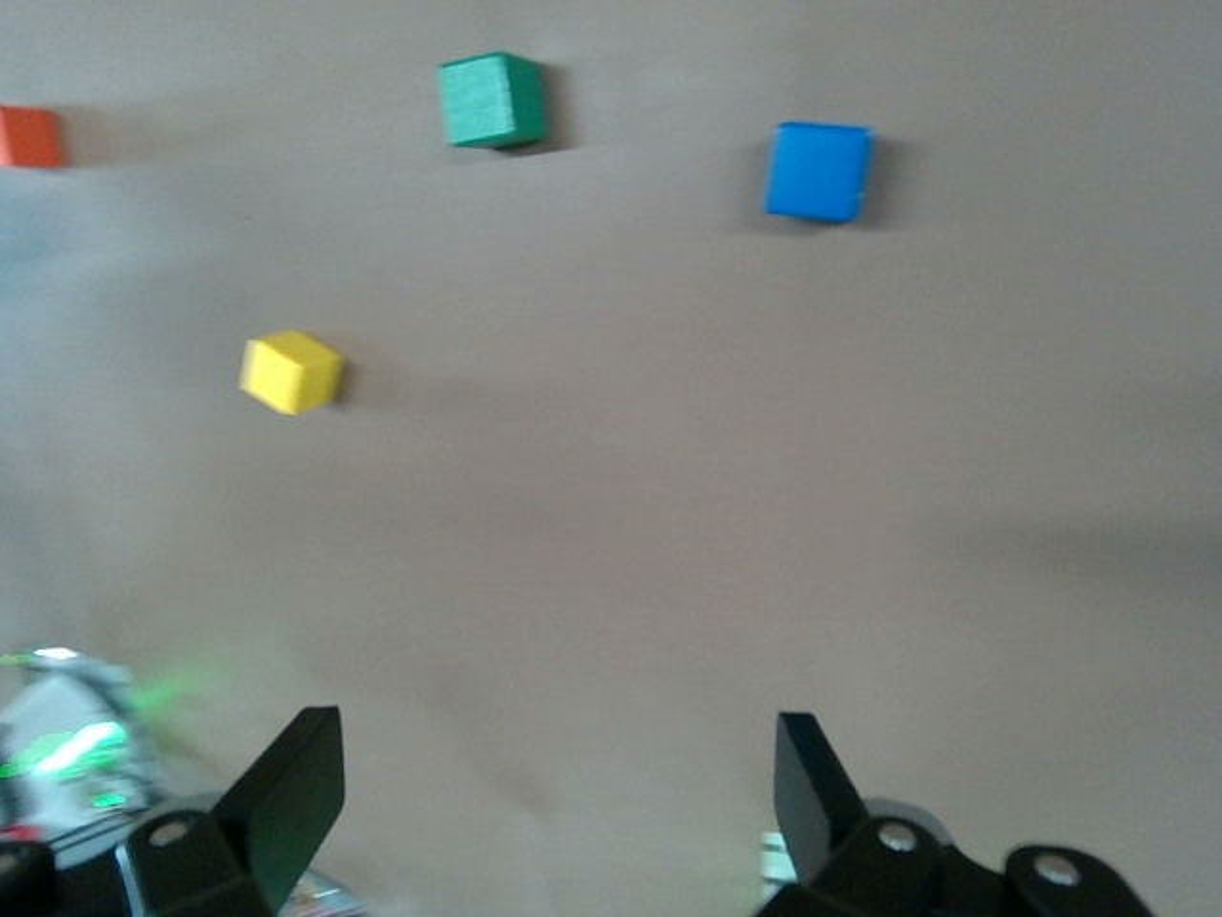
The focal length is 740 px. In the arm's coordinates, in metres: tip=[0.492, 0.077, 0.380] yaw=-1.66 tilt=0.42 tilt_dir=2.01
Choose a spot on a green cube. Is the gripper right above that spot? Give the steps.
Green cube: at (493, 104)
Spot straight below the gripper: (795, 380)
Error right in the picture ≈ -0.194 m
Error up in the picture ≈ 0.176 m
Picture right, in the arm's axes = (cos(yaw), sin(yaw)) = (cos(-1.66), sin(-1.66)) = (-0.089, -0.996)
Picture up, in the arm's axes = (-sin(yaw), cos(yaw)) = (0.996, -0.089)
Move = error right * picture right + error up * picture up = -0.194 * (-0.089, -0.996) + 0.176 * (0.996, -0.089) = (0.193, 0.178) m
Target = tip + move = (0.492, 0.077) + (0.193, 0.178) = (0.685, 0.255) m
Length of the move = sqrt(0.193^2 + 0.178^2) = 0.263 m
Lined up (within 0.02 m)? 0.263 >= 0.02, so no
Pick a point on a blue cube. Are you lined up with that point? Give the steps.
Blue cube: at (821, 161)
Spot straight below the gripper: (795, 380)
Error right in the picture ≈ 0.013 m
Error up in the picture ≈ 0.137 m
Picture right, in the arm's axes = (cos(yaw), sin(yaw)) = (cos(-1.66), sin(-1.66)) = (-0.089, -0.996)
Picture up, in the arm's axes = (-sin(yaw), cos(yaw)) = (0.996, -0.089)
Move = error right * picture right + error up * picture up = 0.013 * (-0.089, -0.996) + 0.137 * (0.996, -0.089) = (0.135, -0.025) m
Target = tip + move = (0.492, 0.077) + (0.135, -0.025) = (0.627, 0.052) m
Length of the move = sqrt(0.135^2 + (-0.025)^2) = 0.137 m
Lined up (within 0.02 m)? 0.137 >= 0.02, so no
